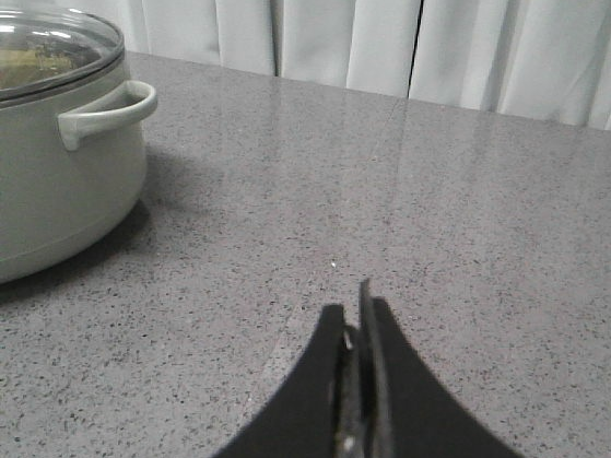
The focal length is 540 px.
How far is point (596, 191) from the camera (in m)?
0.564
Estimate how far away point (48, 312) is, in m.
0.356
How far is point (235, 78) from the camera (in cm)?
76.9
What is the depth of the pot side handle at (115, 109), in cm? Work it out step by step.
Real span ≈ 6.8 cm
Edges: (61, 136), (154, 90)
Span in the image = √((154 − 61)² + (136 − 90)²) = 104 px
Depth = focal length × real span / span in the image = 540 × 6.8 / 104 = 35.3 cm
